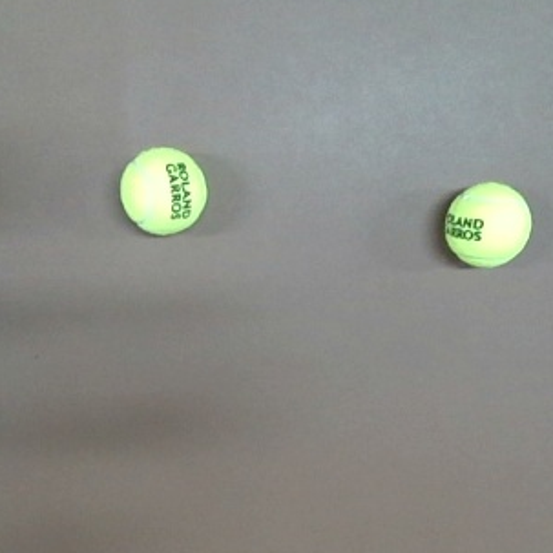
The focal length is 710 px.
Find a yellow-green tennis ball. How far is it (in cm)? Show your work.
Pixel: (165, 185)
Edges: (121, 191), (207, 191)
Size in pixels = 207 − 121 = 86 px
True size ≈ 6.8 cm
Depth = focal length × true size / size in pixels = 710 × 6.8 / 86 = 56.1 cm
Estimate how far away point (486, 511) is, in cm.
67.4
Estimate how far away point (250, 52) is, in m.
0.573
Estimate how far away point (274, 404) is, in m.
0.648
